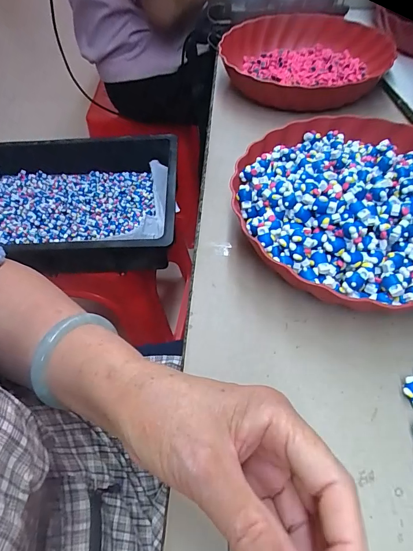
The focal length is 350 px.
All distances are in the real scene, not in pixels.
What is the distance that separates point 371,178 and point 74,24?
95.0cm

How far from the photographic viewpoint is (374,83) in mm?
478

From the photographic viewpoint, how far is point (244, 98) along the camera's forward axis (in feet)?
1.736

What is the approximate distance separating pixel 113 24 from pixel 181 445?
930 mm

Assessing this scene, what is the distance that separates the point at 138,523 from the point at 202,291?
0.244 metres

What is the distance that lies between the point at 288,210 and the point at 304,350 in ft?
0.411

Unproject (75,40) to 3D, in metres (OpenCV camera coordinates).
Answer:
(-0.353, -0.634, 0.940)

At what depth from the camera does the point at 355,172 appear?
0.335 m

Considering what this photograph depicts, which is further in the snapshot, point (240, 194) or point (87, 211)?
point (87, 211)

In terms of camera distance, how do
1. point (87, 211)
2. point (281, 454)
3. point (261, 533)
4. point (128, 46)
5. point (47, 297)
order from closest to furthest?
point (261, 533), point (281, 454), point (47, 297), point (87, 211), point (128, 46)

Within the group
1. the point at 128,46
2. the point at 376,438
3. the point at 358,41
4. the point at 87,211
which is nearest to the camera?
the point at 376,438

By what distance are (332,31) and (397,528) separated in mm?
748

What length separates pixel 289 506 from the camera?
173 millimetres

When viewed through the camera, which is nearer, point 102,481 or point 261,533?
point 261,533

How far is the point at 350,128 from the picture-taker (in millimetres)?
402

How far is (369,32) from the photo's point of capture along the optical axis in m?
0.573

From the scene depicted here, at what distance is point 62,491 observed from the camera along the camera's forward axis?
279mm

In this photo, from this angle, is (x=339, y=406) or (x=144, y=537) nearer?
(x=339, y=406)

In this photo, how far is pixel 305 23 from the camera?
0.618 meters

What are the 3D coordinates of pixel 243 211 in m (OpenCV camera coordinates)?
(0.036, -0.062, 0.341)

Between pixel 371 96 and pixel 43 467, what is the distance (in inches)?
22.46

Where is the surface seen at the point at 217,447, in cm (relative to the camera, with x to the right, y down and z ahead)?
(0.5, 7.4, 15.1)

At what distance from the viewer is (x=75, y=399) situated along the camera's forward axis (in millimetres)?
215
